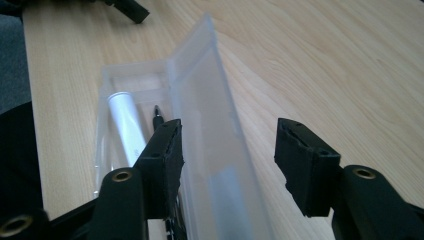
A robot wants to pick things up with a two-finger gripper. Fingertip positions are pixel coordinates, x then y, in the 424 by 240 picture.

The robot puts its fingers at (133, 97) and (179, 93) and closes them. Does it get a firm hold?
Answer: No

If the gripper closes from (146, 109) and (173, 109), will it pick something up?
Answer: No

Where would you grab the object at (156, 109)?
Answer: [[138, 118], [178, 119]]

